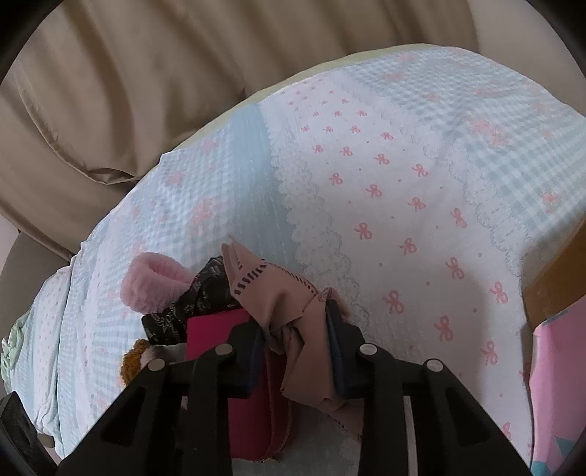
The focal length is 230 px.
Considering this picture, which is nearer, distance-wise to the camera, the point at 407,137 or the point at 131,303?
the point at 131,303

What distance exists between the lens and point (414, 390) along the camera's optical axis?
0.202 feet

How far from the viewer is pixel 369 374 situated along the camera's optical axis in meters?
0.067

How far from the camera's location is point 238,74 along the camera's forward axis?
441mm

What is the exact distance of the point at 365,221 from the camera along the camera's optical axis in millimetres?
150

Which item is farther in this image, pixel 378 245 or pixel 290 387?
pixel 378 245

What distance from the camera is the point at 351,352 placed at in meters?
0.077

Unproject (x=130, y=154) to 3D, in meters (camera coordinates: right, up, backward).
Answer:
(-0.467, 0.265, -0.478)

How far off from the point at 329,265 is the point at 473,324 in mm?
98

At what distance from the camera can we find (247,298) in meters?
0.098

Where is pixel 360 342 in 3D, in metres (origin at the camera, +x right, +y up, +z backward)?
(0.027, -0.038, -0.083)

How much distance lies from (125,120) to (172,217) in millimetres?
435

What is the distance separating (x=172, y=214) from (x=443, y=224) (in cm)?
30.7

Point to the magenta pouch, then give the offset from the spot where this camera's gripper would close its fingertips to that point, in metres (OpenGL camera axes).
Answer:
[220,326], offset (-0.044, -0.010, 0.007)

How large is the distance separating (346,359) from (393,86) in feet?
1.048

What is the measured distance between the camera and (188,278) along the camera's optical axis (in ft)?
0.588

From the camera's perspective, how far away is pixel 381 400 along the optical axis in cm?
5.2

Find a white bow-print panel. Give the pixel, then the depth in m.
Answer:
(403,205), 0.142 m

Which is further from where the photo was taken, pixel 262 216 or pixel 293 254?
pixel 262 216
